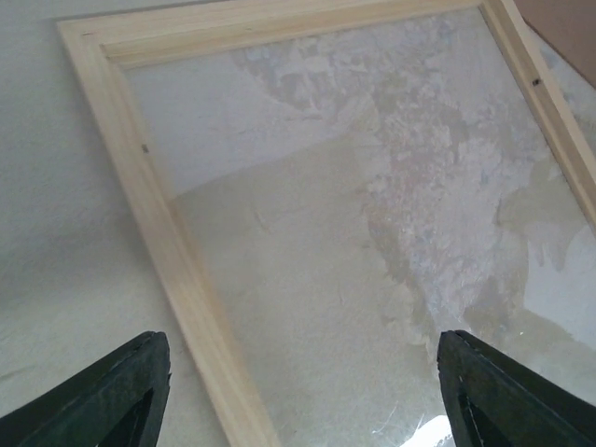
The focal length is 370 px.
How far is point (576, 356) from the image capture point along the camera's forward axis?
10.17 inches

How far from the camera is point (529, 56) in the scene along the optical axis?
29.6 cm

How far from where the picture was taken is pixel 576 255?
0.927 ft

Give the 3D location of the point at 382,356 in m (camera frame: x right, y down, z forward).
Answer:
(0.049, 0.076, 0.208)

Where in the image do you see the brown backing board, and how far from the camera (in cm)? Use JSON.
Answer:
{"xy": [569, 27], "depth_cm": 34.9}

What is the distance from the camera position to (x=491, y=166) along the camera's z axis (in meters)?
0.271

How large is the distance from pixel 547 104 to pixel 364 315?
241 mm

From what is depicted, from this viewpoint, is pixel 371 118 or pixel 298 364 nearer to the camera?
pixel 298 364

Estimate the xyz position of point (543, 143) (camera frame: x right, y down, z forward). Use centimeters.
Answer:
(20.3, -6.6, 29.8)

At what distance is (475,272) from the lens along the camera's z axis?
9.61 inches

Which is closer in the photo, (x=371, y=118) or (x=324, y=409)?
(x=324, y=409)

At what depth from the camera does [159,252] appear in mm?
180

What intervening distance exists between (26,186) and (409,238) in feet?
0.687

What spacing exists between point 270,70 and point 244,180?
7.5 cm

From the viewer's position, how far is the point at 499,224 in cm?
26.1

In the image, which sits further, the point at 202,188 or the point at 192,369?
the point at 202,188

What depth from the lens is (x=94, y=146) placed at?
0.181 m
